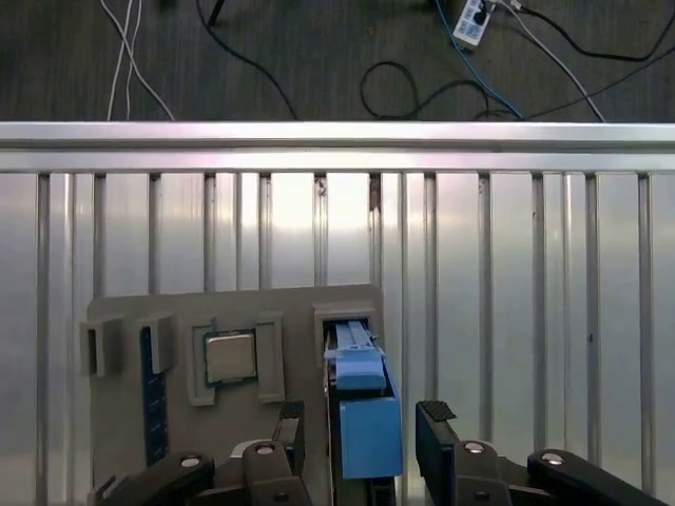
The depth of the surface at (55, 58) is 115 centimeters.
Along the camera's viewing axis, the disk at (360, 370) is 14 centimeters out.
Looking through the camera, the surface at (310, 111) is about 115 centimeters away.
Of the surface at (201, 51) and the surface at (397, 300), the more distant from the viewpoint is the surface at (201, 51).
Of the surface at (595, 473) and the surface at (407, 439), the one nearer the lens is the surface at (595, 473).
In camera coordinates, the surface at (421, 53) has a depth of 116 centimeters.
